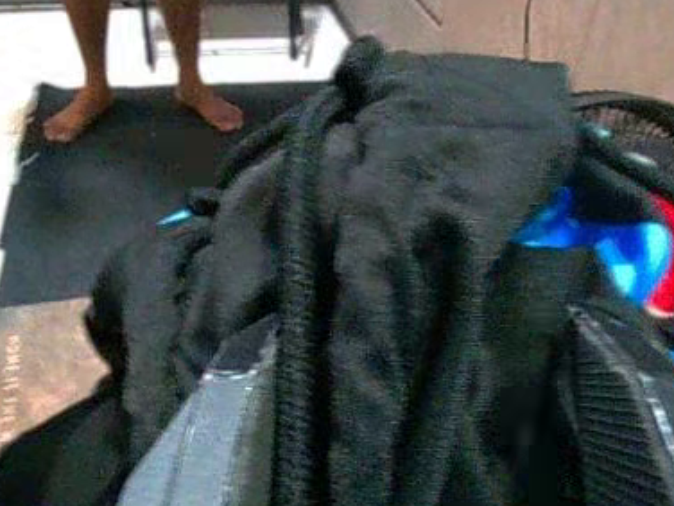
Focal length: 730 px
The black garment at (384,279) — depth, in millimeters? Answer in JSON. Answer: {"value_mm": 101}
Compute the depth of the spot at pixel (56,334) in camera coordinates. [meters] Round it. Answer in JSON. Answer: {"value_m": 1.13}
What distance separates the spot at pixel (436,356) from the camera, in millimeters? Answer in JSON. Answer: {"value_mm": 100}
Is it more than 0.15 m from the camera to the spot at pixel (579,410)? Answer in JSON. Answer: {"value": false}
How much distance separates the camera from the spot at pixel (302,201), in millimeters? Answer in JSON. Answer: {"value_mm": 112}
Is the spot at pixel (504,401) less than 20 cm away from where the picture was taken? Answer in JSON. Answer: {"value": true}
